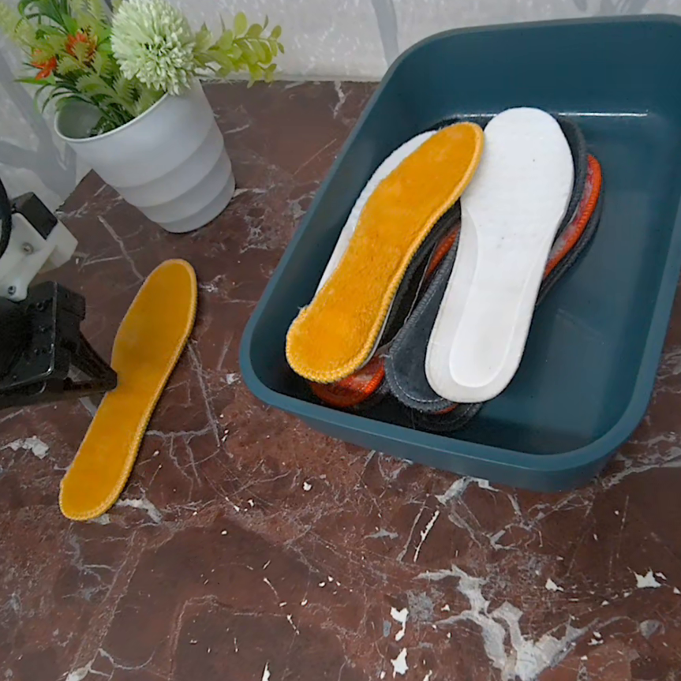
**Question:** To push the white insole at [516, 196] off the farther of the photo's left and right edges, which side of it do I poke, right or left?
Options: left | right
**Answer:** right

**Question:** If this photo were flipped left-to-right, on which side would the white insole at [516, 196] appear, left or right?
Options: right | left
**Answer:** left

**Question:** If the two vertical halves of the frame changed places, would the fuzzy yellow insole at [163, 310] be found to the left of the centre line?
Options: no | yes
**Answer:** no

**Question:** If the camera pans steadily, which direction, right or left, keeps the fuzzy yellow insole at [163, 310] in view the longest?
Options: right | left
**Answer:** left

